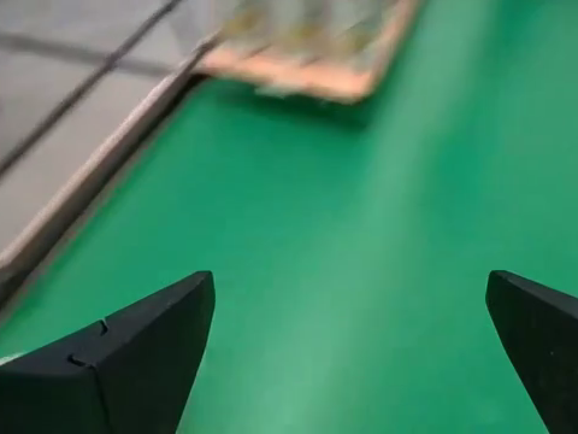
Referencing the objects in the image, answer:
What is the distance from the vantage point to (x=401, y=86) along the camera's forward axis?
47.9 centimetres

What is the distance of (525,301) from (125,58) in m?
2.201

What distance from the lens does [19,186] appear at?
153.8cm

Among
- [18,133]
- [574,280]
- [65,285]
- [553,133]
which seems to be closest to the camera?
[574,280]

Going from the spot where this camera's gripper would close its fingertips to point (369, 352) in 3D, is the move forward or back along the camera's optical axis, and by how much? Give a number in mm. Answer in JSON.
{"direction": "forward", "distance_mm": 192}

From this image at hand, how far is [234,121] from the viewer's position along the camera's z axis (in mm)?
473

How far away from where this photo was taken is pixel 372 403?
0.914ft

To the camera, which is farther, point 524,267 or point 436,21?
point 436,21

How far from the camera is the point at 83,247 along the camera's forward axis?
0.389 metres

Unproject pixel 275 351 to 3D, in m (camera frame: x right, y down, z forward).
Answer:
(-0.011, 0.107, 0.309)

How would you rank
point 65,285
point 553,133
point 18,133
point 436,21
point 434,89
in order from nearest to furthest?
point 65,285 < point 553,133 < point 434,89 < point 436,21 < point 18,133

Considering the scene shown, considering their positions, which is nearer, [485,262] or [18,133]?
[485,262]

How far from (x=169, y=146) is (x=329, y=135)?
185 millimetres

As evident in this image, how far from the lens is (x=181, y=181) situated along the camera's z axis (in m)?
0.426

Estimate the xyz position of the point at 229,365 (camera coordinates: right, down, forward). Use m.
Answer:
(-0.046, 0.116, 0.306)

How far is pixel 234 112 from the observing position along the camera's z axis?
0.481m

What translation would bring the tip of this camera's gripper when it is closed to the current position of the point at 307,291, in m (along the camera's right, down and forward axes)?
(-0.001, 0.044, 0.228)

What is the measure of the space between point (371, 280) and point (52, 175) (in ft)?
5.170

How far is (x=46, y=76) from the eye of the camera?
196.5 cm

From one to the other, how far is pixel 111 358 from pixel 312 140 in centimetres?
39.8

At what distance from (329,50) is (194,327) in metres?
0.370

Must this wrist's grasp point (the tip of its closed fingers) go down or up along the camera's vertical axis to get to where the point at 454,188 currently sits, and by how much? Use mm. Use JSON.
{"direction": "up", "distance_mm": 49}

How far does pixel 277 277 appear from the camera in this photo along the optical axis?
0.347m

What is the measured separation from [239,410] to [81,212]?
0.853 feet

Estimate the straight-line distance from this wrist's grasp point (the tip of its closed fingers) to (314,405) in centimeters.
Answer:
21.0

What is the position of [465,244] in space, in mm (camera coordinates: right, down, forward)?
(161, 25, 345)

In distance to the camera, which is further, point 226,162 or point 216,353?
point 226,162
